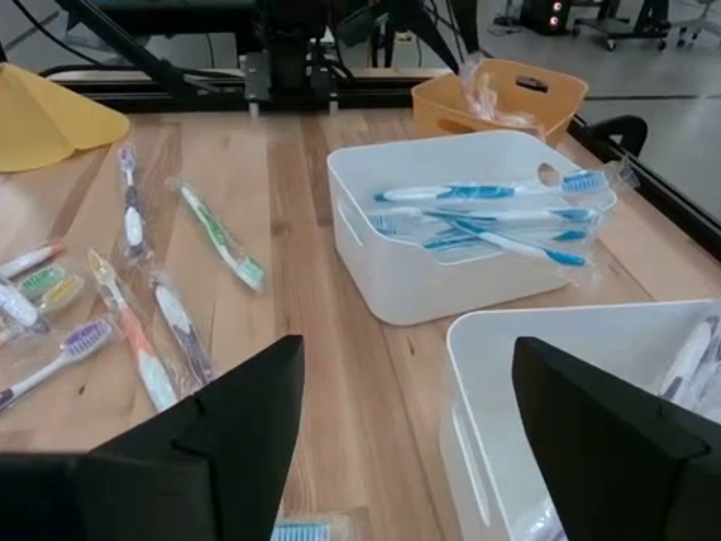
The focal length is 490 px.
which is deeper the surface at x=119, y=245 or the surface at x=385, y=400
The surface at x=119, y=245.
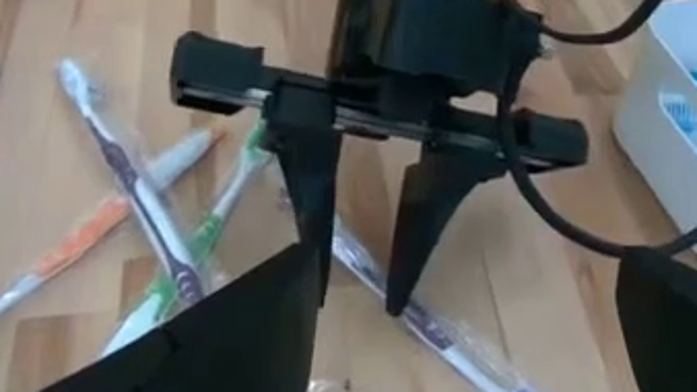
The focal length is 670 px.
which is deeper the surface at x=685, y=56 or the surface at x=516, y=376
The surface at x=685, y=56.
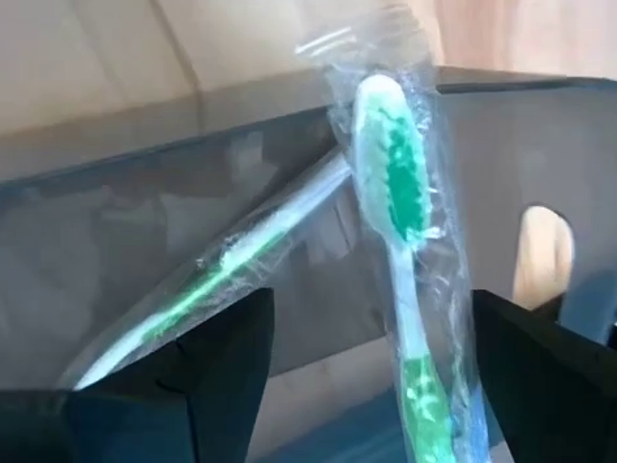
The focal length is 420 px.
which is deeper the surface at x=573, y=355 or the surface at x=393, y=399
The surface at x=393, y=399.
